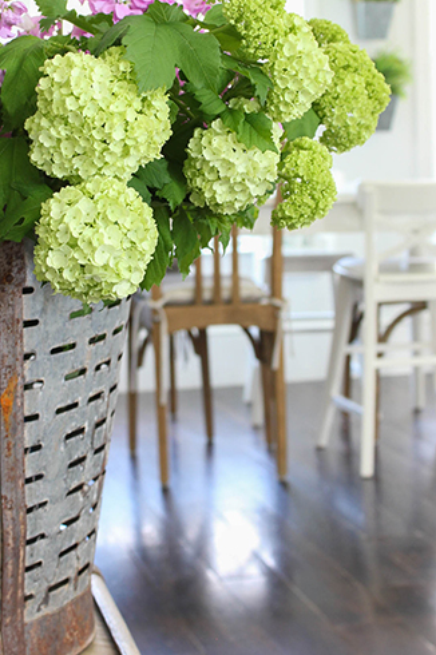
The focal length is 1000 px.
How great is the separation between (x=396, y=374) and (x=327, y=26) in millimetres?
3838

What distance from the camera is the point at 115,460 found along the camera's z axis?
10.6ft

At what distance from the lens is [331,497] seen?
2.84 metres

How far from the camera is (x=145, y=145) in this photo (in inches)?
24.2

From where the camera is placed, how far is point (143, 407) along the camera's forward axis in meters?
4.08

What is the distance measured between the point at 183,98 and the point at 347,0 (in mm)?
3974

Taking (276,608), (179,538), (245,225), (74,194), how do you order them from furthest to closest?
(179,538)
(276,608)
(245,225)
(74,194)

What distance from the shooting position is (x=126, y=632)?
914 mm

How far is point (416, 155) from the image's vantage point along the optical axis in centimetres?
458

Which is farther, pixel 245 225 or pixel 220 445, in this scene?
pixel 220 445

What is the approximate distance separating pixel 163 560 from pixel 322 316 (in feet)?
5.14

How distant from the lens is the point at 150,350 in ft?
14.4

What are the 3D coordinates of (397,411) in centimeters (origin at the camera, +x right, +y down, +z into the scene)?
(68, 32, 385)

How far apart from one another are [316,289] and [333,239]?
27cm

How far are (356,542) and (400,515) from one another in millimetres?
225

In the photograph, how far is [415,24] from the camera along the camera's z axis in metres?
4.48

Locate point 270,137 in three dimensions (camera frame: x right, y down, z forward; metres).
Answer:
(0.04, -0.13, 0.68)

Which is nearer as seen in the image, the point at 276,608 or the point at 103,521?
the point at 276,608

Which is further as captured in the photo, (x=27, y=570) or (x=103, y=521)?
(x=103, y=521)

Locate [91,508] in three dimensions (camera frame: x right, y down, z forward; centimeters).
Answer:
(-10, 15, 85)

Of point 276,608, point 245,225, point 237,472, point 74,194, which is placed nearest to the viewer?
point 74,194

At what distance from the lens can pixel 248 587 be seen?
2.25 metres

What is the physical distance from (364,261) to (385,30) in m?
1.73
